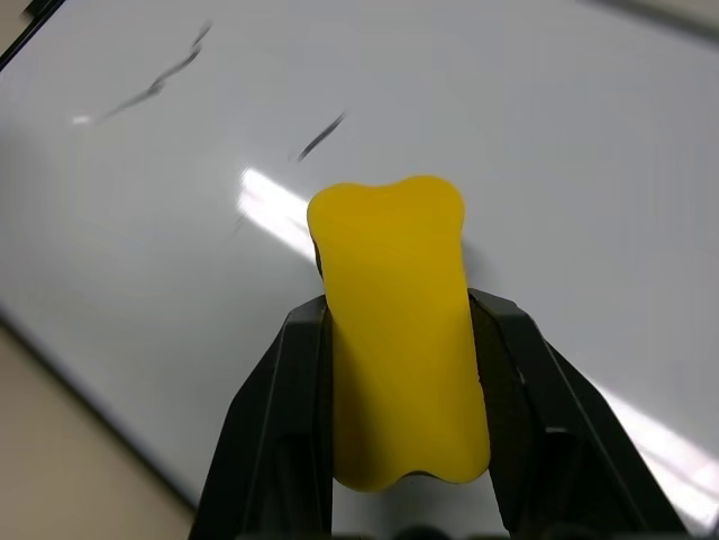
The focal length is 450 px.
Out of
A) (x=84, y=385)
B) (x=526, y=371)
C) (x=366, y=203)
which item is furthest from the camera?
(x=84, y=385)

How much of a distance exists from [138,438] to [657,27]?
214 millimetres

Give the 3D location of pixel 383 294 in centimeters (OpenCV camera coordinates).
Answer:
(0.6, 0.5, 9.1)

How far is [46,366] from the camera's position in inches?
5.59

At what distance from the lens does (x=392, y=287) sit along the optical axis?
0.092 m

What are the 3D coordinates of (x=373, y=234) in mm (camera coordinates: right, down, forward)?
(4, -8, 97)

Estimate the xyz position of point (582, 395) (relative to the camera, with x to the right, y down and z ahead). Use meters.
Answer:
(0.034, 0.019, 0.065)

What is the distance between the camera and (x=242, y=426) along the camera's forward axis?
63mm

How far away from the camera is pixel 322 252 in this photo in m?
0.095

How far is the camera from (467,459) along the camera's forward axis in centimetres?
8.0

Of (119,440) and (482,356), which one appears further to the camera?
(119,440)

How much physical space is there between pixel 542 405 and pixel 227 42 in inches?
6.70

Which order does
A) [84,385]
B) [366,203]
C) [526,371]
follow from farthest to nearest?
[84,385], [366,203], [526,371]

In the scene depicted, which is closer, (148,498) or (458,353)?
(458,353)

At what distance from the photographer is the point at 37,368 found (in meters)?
0.142

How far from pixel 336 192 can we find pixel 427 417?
52mm

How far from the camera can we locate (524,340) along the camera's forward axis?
0.239 feet

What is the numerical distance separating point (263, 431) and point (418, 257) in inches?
1.94

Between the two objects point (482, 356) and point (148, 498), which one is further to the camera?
point (148, 498)

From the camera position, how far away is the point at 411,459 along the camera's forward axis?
8.0 cm

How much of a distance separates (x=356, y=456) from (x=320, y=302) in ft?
0.103

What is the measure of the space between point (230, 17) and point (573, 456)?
0.612ft

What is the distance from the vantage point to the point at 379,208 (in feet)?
0.327
